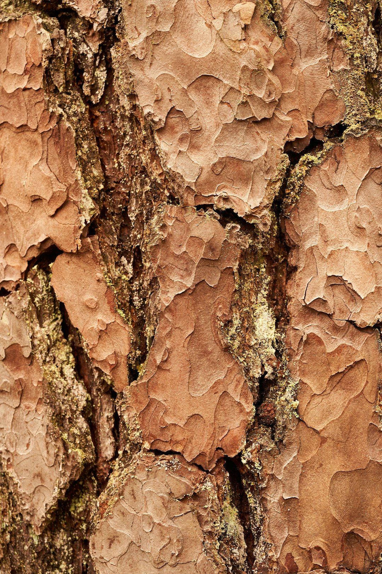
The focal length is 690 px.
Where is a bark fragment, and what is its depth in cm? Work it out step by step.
Pixel: (192, 344)
Endpoints: (192, 208), (192, 461)
Size in pixels = 461 - 208 = 253 px
Physical size ≈ 12.5 cm
Depth = focal length × physical size / size in pixels = 690 × 12.5 / 253 = 34.1 cm
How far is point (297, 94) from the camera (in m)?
0.341
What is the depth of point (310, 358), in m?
0.344
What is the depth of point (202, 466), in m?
0.346
